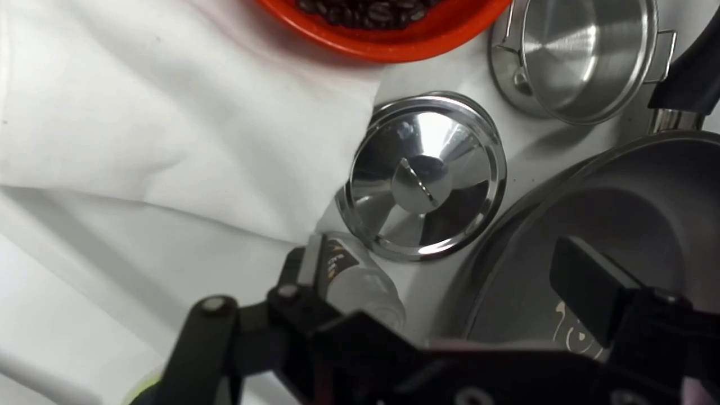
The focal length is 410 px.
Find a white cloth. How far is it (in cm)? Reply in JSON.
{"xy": [169, 113], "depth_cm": 17.0}
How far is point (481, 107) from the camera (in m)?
0.261
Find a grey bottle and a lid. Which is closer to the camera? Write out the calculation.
Grey bottle: at (360, 280), depth ≈ 18.8 cm
Lid: at (444, 205), depth ≈ 25.2 cm
Depths: 18.8 < 25.2
Closer to the camera: grey bottle
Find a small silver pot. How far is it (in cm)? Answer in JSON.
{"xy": [588, 57], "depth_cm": 27.6}
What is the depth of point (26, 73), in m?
0.154
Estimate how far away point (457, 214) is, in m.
0.253
